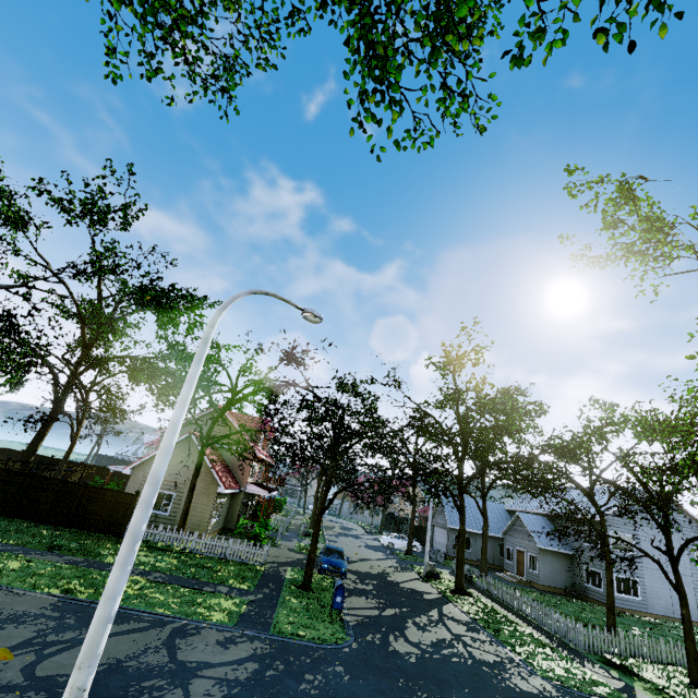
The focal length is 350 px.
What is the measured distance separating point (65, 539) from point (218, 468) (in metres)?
9.40

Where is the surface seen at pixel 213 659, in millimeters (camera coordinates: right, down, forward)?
(-3736, 8536, 9602)

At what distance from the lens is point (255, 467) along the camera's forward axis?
3170 cm

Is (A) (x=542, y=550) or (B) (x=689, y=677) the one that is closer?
(B) (x=689, y=677)

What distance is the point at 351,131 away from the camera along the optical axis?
34.1 feet

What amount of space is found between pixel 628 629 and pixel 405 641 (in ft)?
59.2

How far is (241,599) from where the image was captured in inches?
557

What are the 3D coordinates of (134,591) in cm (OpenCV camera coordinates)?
(-789, 893, 1284)

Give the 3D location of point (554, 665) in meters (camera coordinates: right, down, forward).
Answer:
(8.06, 12.42, 13.68)

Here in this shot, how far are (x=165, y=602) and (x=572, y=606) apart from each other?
89.6ft

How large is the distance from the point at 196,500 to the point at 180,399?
2131 cm

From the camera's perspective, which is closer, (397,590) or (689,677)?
(689,677)

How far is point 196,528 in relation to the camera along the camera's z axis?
2311 cm

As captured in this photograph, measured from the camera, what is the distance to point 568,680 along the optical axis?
41.7 feet

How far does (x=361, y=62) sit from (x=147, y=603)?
17.8m

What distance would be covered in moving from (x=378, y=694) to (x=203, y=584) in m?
9.08

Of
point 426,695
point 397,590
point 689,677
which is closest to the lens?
point 426,695

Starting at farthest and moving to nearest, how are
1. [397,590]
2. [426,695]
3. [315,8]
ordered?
[397,590] → [315,8] → [426,695]

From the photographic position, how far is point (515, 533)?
34.4 m

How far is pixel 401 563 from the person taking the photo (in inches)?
1224

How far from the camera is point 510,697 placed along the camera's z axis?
1073 cm

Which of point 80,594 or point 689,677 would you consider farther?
point 689,677

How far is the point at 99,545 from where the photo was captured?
1717cm
